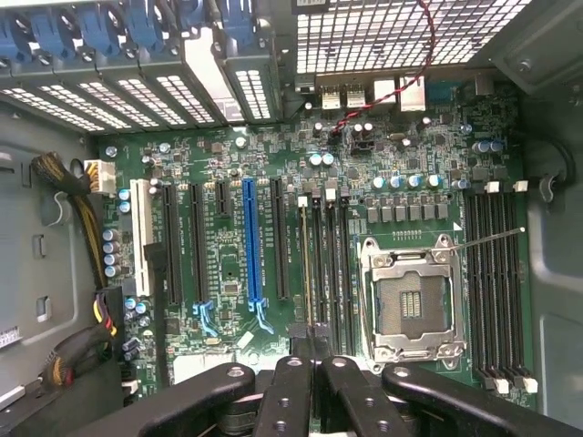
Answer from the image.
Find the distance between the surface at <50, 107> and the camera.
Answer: 212mm.
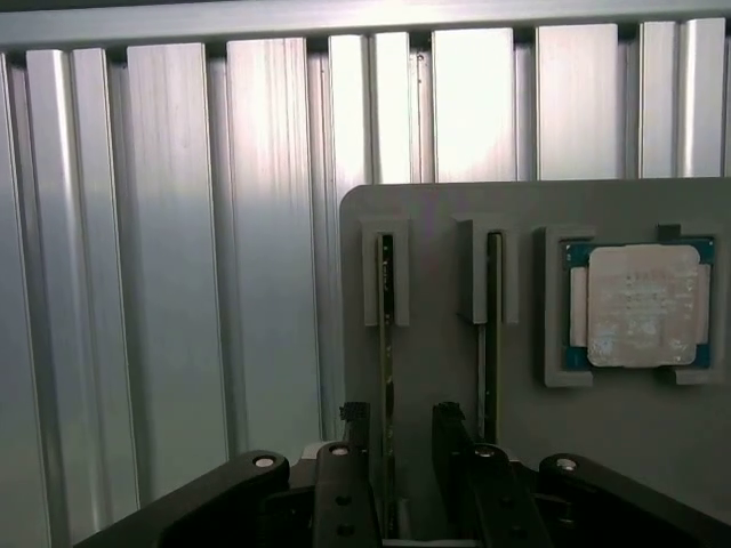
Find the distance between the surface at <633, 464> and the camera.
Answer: 172mm.
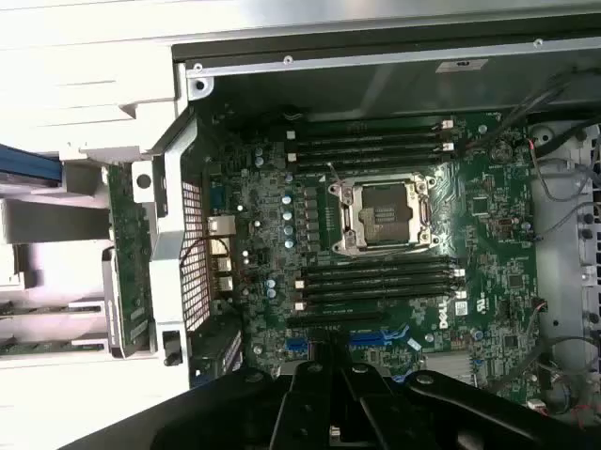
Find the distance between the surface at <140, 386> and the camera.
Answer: 375mm.
